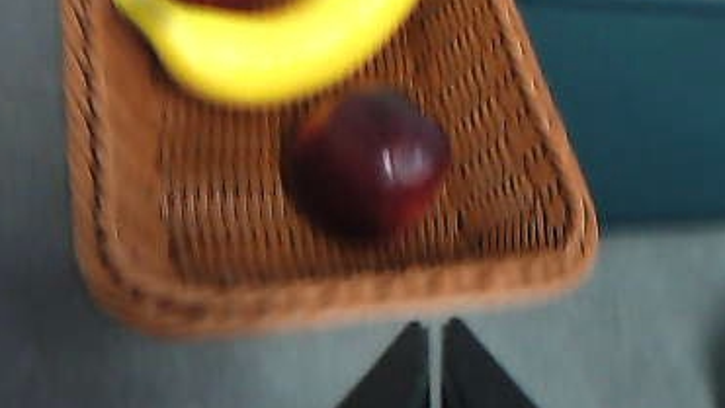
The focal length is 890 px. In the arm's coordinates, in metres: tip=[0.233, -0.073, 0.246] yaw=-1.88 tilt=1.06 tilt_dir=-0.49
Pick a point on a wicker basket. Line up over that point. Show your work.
Wicker basket: at (194, 244)
Going straight down, the gripper lands: below the image
Offset right in the image ~ -0.034 m
Offset up in the image ~ 0.131 m
Image right, in the arm's axes = (cos(yaw), sin(yaw)) = (cos(-1.88), sin(-1.88)) = (-0.304, -0.953)
Image up, in the arm's axes = (-sin(yaw), cos(yaw)) = (0.953, -0.304)
Move = offset right * image right + offset up * image up = -0.034 * (-0.304, -0.953) + 0.131 * (0.953, -0.304) = (0.135, -0.007) m
New position = tip + move = (0.233, -0.073) + (0.135, -0.007) = (0.368, -0.080) m
Distance to move = sqrt(0.135**2 + (-0.007)**2) = 0.135 m
Lined up before the move (within 0.02 m)? 0.135 >= 0.02, so no
